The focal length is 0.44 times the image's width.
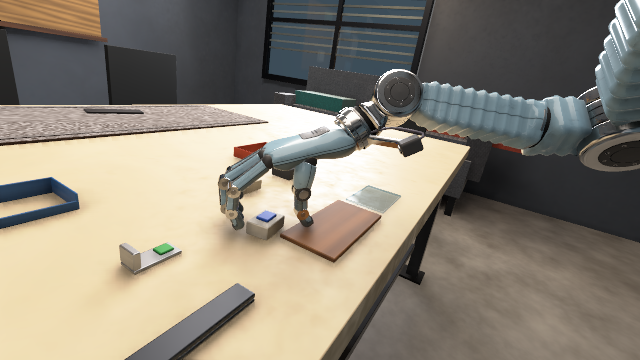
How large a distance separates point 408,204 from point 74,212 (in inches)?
22.09

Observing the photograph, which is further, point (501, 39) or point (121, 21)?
point (121, 21)

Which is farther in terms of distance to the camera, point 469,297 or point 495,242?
point 495,242

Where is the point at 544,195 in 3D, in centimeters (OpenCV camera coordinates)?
(219.2, 15.1, 289.5)

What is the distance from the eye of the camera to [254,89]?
444.6 centimetres

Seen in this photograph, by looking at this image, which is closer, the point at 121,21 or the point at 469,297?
the point at 469,297

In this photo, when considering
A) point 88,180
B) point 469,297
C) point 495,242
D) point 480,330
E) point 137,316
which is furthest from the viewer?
point 495,242

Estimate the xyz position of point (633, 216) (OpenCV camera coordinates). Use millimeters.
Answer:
(2748, 320, 2599)

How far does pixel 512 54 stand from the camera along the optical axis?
9.138 ft

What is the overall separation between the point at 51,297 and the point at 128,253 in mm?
67

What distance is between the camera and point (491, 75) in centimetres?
290.4

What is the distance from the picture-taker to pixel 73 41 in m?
2.82

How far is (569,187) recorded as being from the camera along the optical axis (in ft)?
9.13

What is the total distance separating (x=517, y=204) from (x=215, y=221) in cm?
338.5

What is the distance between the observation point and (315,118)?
1608 mm

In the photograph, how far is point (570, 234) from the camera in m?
2.56

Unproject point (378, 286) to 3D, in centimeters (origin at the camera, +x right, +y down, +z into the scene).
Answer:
(7.6, 13.9, 38.6)

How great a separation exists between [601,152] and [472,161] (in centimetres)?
217.9

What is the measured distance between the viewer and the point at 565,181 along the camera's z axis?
2788mm

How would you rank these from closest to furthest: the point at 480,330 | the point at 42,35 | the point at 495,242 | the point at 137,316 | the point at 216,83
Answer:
the point at 137,316
the point at 480,330
the point at 495,242
the point at 42,35
the point at 216,83

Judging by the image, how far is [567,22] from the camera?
2546 mm

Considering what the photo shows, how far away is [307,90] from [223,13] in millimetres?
1761

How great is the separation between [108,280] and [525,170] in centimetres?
346.4
